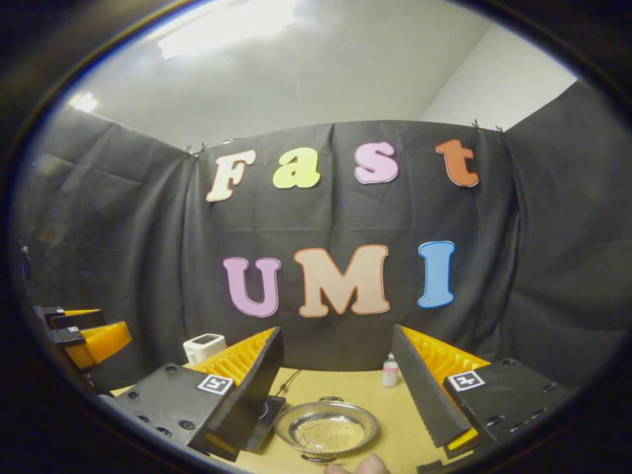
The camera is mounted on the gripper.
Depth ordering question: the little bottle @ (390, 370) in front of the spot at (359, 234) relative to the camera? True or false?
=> true
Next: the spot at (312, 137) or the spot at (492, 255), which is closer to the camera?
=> the spot at (492, 255)
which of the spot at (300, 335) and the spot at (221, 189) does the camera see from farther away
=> the spot at (221, 189)
